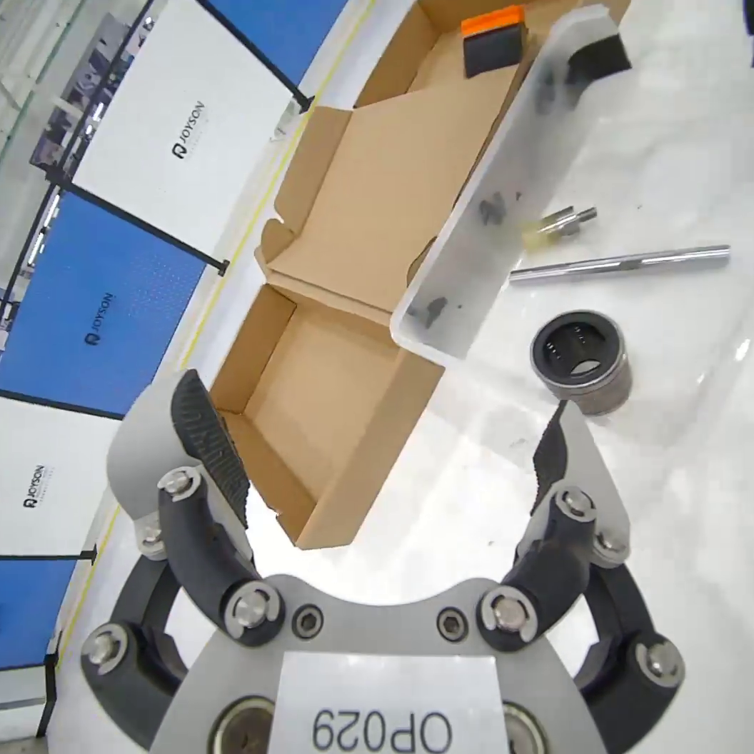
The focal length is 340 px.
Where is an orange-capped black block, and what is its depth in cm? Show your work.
Position in the image: (494, 38)
Edge pixels: (463, 49), (526, 31)
Size in pixels = √((526 − 463)² + (49 − 31)²) = 66 px
Actual size ≈ 6.1 cm
Depth = focal length × actual size ÷ size in pixels = 340 × 6.1 ÷ 66 = 31.4 cm
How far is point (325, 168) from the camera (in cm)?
49.7
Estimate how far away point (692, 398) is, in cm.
21.0
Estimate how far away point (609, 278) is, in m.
0.261
